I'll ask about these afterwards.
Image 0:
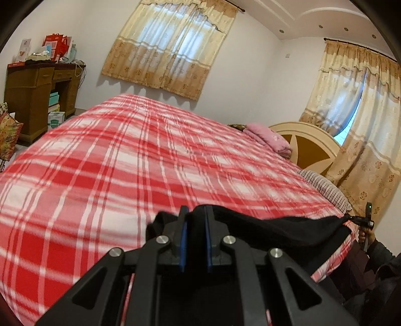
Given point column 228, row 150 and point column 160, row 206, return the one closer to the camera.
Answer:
That's point column 160, row 206.
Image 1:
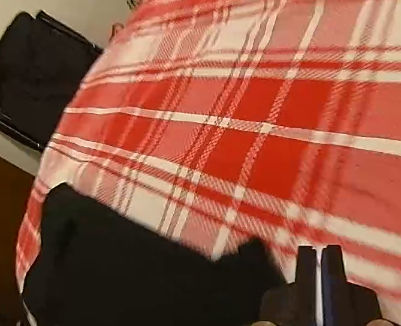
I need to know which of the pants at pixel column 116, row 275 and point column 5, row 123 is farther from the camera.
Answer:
Point column 5, row 123, I'd say.
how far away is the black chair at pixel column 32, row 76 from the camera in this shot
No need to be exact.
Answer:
About 71 inches.
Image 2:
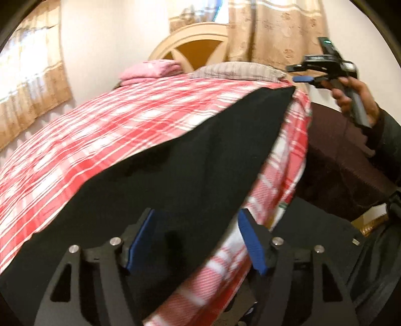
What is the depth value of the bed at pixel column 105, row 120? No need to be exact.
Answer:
Roughly 16 inches from the viewpoint.
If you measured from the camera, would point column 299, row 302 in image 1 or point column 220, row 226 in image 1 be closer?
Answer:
Point column 299, row 302 in image 1, by the look of it.
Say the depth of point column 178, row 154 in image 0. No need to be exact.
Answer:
It's about 17 inches away.
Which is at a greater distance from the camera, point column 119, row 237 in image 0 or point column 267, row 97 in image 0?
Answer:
Point column 267, row 97 in image 0 is more distant.
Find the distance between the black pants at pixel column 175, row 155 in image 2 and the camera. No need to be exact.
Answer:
I'd estimate 8 inches.
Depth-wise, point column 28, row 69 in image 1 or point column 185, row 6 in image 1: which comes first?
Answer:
Looks like point column 185, row 6 in image 1.
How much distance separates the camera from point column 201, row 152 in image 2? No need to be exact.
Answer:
Approximately 8 inches.
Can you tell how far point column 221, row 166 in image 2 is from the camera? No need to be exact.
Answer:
That's 8 inches.
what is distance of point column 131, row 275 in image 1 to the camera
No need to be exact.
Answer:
Looks like 8 inches.
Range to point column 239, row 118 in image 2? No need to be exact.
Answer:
I'd estimate 10 inches.
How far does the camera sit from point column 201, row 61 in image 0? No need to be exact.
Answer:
Estimated at 73 inches.
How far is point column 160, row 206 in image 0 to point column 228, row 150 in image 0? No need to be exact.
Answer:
22 inches
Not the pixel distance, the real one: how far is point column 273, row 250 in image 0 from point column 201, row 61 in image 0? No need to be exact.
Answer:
The distance is about 96 inches.
